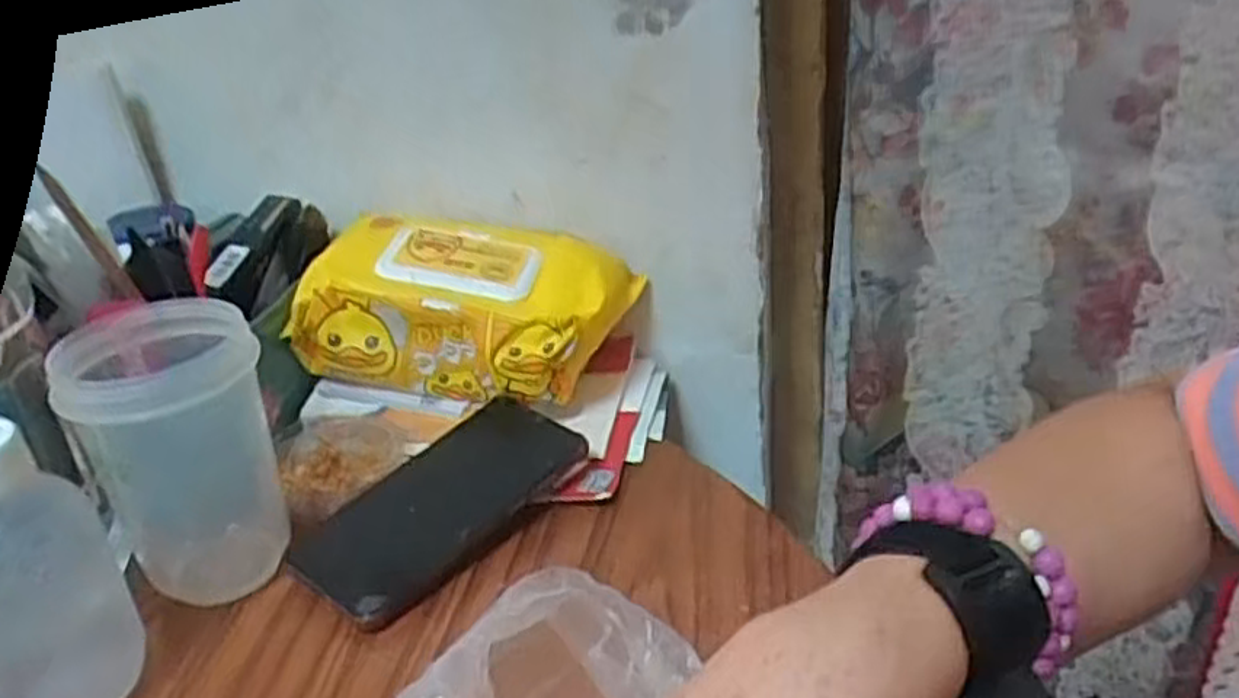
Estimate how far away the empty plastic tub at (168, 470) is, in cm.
49.2
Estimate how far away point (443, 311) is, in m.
0.578
